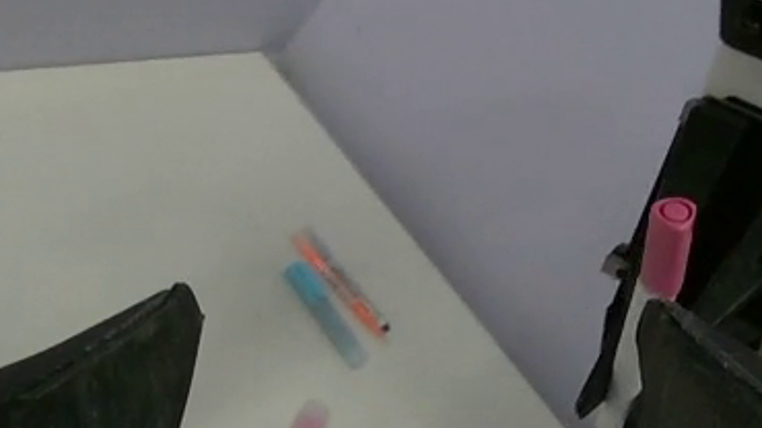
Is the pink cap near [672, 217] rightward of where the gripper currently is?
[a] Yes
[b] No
[a] Yes
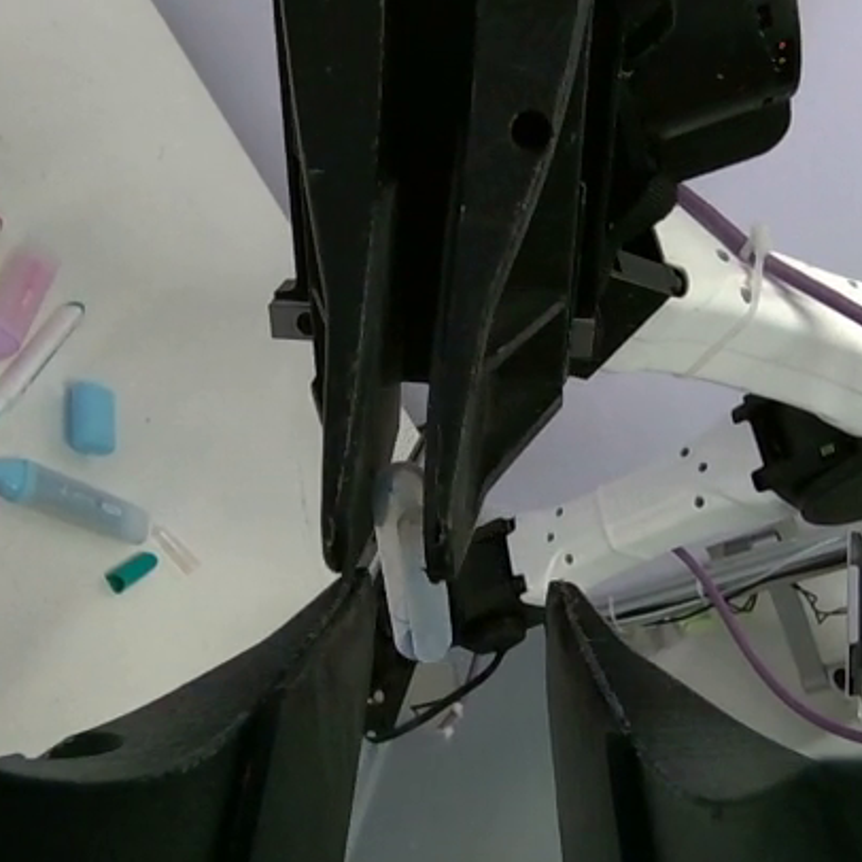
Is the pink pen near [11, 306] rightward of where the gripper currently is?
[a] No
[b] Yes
[a] No
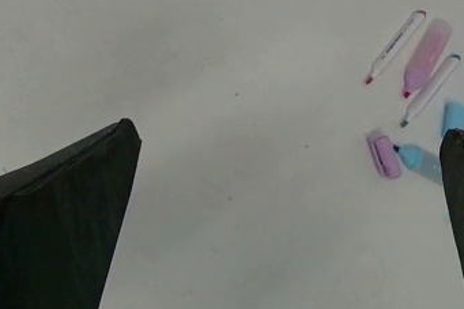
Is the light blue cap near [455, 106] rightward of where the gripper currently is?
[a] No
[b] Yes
[b] Yes
